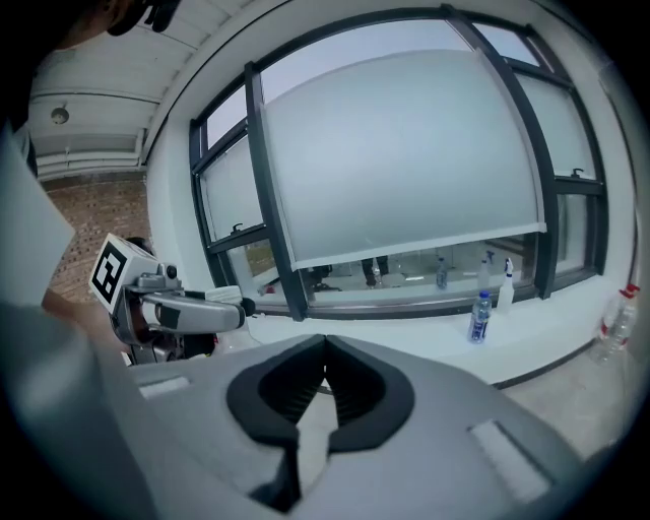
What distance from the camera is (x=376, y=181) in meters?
0.73

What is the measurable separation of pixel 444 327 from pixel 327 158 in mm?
1109

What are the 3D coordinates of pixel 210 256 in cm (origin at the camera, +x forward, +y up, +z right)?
(129.8, 2.5, -114.6)

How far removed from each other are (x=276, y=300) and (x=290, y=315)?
0.31 m

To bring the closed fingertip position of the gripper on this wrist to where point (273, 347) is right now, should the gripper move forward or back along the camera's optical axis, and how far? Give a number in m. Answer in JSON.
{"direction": "back", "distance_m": 0.023}

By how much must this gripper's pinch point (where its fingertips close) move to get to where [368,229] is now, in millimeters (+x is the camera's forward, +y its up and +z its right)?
(709, 218, 233)

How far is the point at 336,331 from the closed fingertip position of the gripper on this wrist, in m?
0.82

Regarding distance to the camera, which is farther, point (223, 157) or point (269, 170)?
point (223, 157)

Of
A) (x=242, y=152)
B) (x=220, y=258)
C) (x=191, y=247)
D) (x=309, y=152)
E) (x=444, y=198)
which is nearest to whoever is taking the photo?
(x=444, y=198)

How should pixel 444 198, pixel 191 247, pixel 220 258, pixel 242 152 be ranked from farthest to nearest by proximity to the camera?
pixel 220 258 > pixel 191 247 > pixel 242 152 > pixel 444 198

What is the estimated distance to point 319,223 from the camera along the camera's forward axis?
0.91 meters

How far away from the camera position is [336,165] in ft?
2.56

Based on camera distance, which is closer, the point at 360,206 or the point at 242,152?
the point at 360,206

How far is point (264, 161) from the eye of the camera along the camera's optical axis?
842 millimetres

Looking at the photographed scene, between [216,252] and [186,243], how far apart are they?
0.30 metres

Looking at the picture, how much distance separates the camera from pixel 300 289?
1049 millimetres

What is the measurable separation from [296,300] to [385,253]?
2.119ft

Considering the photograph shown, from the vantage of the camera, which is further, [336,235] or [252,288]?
[252,288]

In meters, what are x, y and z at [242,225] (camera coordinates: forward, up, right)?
(1.103, 0.261, -0.668)

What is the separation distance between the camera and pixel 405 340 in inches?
24.99

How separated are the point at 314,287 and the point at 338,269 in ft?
0.81

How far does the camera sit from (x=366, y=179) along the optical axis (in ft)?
2.46

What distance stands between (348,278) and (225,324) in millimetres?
941

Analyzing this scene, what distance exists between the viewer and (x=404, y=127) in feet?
1.97

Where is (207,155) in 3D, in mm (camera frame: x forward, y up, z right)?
(991, 911, -1051)

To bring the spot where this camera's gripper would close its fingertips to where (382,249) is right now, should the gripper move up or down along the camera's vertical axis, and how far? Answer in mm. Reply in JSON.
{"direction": "up", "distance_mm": 106}

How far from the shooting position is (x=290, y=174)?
88.5 centimetres
